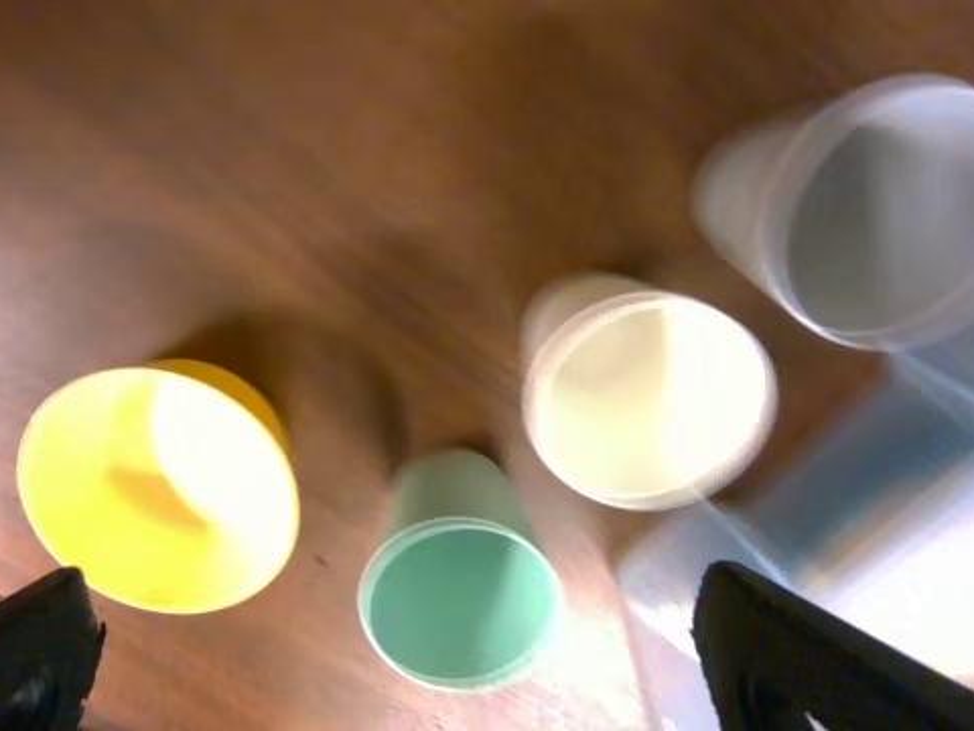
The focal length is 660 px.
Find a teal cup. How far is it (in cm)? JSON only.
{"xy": [459, 597], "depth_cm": 30.3}
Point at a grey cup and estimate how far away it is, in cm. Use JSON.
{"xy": [879, 214], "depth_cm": 25.3}
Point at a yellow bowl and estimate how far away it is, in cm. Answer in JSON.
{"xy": [159, 488], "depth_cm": 33.5}
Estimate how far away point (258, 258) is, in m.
0.295
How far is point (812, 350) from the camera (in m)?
0.303
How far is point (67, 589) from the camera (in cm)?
8.8
